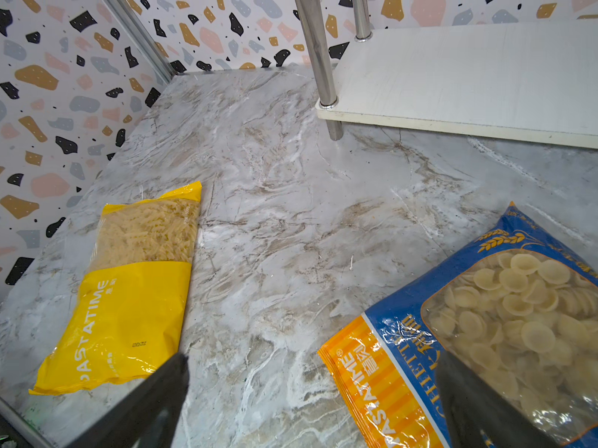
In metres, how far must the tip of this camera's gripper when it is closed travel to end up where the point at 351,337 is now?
0.199

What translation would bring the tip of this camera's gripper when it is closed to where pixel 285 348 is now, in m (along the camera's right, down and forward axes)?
(-0.019, 0.089, 0.208)

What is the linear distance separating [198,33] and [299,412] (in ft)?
2.528

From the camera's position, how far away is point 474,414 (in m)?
0.071

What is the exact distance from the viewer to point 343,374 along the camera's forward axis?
0.865 feet

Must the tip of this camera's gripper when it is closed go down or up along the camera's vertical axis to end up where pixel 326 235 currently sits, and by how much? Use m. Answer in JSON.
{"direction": "up", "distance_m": 0.035}

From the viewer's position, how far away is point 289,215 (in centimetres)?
38.9

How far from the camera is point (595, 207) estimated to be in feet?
0.868

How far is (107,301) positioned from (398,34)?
22.90 inches

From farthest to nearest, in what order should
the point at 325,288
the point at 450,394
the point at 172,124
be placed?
the point at 172,124, the point at 325,288, the point at 450,394

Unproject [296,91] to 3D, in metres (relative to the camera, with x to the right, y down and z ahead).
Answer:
(-0.004, -0.265, 0.533)

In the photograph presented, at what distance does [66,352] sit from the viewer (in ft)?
1.112

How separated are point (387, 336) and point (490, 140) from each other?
0.980 feet

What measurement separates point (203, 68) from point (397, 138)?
60.5 centimetres

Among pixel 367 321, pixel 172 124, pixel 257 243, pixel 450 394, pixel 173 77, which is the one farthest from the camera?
pixel 173 77

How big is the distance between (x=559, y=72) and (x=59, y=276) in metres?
0.818

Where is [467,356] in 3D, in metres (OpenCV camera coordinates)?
(0.149, 0.109, 0.213)

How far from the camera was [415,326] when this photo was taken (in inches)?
9.59

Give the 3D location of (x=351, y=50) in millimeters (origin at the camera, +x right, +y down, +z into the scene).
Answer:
(92, -281, 428)

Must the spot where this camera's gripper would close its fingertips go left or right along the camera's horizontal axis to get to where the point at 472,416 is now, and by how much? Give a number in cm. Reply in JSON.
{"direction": "right", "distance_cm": 4.7}

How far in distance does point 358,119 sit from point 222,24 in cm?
45.8

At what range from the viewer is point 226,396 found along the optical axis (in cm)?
29.8

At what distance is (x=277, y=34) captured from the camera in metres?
0.569

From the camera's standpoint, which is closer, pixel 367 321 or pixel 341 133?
pixel 367 321

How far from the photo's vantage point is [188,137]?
569 mm

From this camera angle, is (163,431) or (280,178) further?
(280,178)

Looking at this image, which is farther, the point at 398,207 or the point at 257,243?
the point at 257,243
